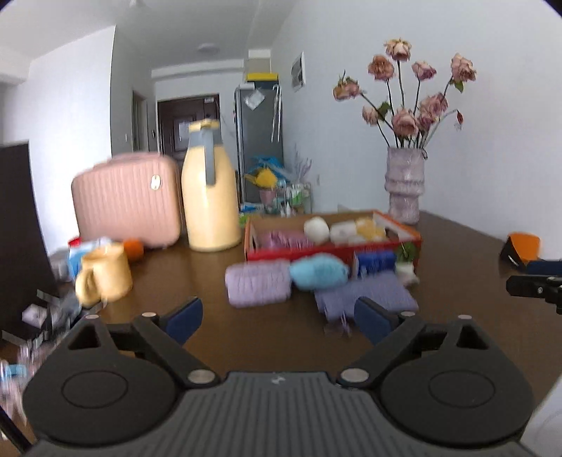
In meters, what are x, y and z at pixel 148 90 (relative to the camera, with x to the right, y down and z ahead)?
(-2.195, -2.414, 3.498)

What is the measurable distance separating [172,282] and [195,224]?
0.181 metres

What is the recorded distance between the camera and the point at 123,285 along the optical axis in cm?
41.8

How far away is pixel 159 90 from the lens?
3.922 m

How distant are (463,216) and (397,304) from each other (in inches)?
25.14

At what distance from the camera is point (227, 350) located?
0.972ft

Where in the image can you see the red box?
(332, 243)

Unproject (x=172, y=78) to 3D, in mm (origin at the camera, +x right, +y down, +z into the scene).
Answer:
(-1956, -2864, 3895)

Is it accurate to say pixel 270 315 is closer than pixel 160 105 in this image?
Yes

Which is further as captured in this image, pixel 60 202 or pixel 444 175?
pixel 60 202

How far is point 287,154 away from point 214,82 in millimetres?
2486

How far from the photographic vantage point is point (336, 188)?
181.0 centimetres

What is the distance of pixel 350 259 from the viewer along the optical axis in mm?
433

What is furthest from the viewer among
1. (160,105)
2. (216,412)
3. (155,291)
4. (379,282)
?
(160,105)

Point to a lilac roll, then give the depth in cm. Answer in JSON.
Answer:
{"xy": [258, 287], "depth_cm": 37.4}

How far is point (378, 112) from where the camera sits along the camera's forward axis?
0.624 m

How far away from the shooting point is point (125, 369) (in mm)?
55

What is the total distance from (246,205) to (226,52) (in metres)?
2.567

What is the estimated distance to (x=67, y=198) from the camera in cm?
223.4
